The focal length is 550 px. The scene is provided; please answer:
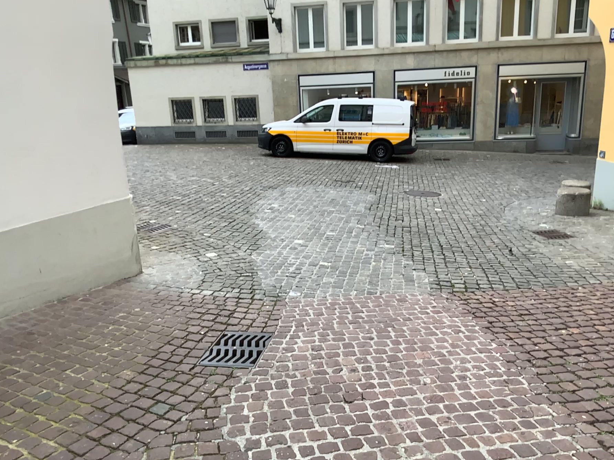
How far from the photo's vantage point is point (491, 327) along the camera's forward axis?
4.17 meters

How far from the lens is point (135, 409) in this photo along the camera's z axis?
9.75 feet

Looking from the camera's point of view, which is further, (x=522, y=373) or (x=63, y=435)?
(x=522, y=373)

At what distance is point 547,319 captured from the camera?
171 inches

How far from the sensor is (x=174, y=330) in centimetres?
410

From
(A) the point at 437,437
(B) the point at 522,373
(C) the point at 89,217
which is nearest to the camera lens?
(A) the point at 437,437

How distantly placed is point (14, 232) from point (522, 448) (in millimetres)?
3714

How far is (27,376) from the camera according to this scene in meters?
3.31

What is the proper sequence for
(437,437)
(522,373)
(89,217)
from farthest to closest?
(89,217)
(522,373)
(437,437)

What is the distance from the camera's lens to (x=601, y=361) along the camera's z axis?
11.6ft

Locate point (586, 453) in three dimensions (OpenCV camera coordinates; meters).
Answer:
(1.30, 1.04, 2.52)

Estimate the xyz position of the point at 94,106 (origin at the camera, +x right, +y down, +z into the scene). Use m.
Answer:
(-1.84, -1.07, 4.75)

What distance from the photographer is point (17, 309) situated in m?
4.22

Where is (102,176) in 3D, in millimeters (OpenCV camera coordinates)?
(-1804, -477, 4824)

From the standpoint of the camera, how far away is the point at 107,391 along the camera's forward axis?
3.16m

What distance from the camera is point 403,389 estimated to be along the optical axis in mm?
3172

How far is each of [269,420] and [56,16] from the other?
3.57 meters

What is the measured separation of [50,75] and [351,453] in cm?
366

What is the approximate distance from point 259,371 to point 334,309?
1.23 metres

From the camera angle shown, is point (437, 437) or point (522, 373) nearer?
point (437, 437)

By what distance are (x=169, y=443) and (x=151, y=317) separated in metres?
1.81

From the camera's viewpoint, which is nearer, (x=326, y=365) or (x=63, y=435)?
(x=63, y=435)

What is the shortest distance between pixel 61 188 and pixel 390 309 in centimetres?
288
